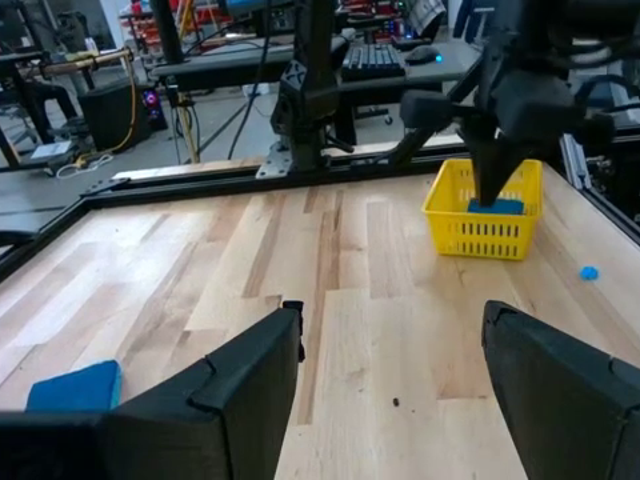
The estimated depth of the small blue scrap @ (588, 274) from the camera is 398mm.
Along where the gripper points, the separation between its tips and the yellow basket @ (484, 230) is 312mm.
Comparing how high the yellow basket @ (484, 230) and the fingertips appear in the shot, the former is higher.
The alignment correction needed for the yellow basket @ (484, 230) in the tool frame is 118mm right and 78mm down.
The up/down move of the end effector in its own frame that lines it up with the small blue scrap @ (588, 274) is 107mm down.
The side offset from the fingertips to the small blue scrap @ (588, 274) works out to 206mm right.
